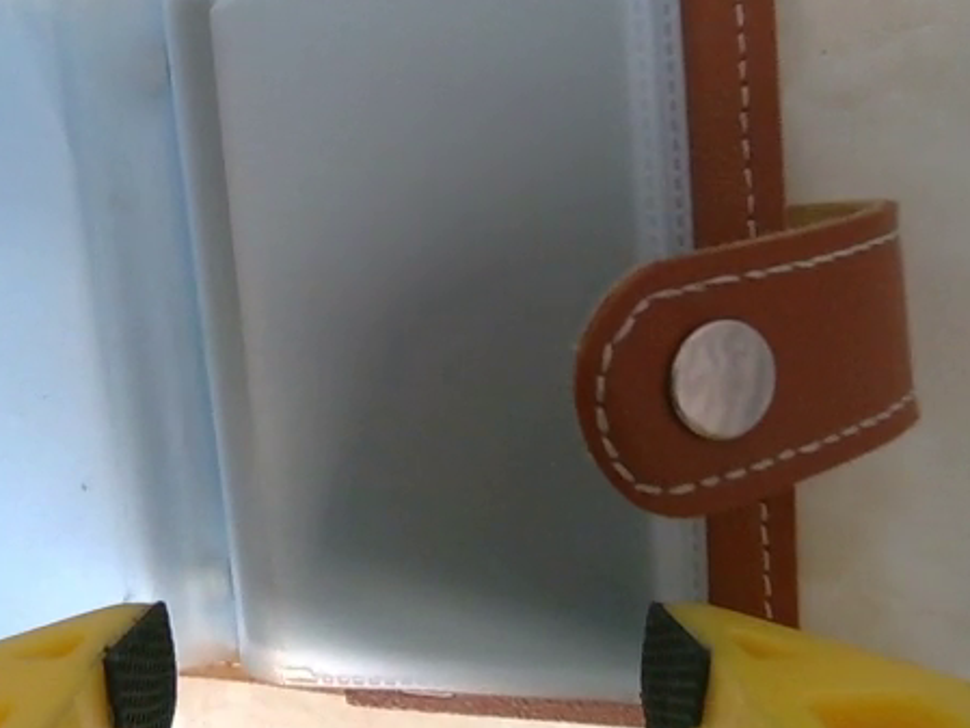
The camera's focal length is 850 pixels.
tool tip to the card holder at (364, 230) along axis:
2.9 cm.
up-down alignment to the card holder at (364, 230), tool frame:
3.8 cm up.
